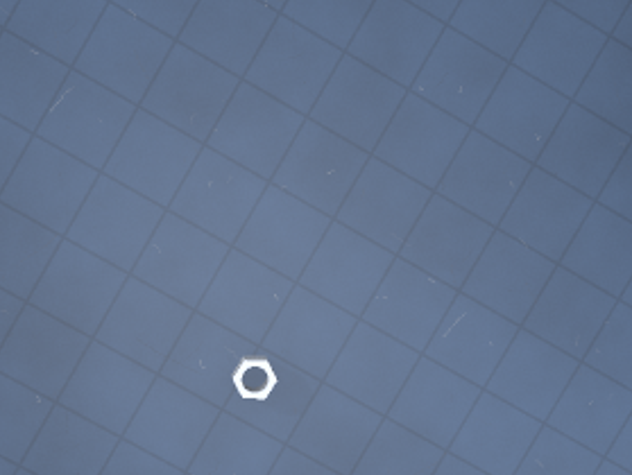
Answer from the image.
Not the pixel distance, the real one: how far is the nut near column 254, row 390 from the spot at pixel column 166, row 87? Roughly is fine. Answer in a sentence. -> Between the nut near column 254, row 390 and the spot at pixel column 166, row 87, the distance is 0.10 m.
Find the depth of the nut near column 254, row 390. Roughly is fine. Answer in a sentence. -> The distance from the camera to the nut near column 254, row 390 is 0.35 m.
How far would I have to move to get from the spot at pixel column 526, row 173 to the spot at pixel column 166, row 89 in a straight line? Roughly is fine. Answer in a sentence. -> A string stretched from the spot at pixel column 526, row 173 to the spot at pixel column 166, row 89 would measure 0.12 m.
